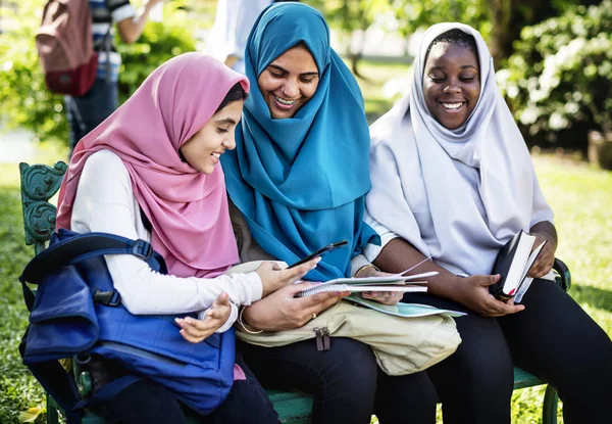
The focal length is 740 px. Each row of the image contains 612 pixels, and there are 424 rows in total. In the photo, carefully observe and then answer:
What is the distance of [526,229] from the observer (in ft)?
9.83

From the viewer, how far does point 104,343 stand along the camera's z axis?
2.03 m

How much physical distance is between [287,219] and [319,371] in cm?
57

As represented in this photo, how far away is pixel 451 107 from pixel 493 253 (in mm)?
598

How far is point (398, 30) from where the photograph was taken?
10.7m

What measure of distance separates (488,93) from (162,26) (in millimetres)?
5560

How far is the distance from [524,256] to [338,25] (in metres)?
18.9

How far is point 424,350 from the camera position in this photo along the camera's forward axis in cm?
234

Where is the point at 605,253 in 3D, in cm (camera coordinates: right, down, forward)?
(233, 33, 579)

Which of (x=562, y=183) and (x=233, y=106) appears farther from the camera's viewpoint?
(x=562, y=183)

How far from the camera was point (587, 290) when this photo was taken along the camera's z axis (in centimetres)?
493

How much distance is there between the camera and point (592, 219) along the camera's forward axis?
6.73 metres

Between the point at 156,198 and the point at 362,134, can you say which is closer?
the point at 156,198

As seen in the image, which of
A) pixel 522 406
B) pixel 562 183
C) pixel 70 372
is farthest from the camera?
pixel 562 183

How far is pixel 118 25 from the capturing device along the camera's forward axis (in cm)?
500

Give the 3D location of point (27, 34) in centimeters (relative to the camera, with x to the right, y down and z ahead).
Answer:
(-286, -182, 761)

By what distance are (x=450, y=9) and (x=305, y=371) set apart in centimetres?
879

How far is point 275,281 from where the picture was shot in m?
2.35

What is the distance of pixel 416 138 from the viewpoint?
116 inches

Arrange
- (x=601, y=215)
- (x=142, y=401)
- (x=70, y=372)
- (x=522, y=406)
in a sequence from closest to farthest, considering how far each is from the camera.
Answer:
(x=142, y=401) < (x=70, y=372) < (x=522, y=406) < (x=601, y=215)

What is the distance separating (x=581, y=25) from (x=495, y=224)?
23.2 feet

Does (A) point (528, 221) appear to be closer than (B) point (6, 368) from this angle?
Yes

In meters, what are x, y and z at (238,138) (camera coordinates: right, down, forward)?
(-0.25, -0.28, 2.78)
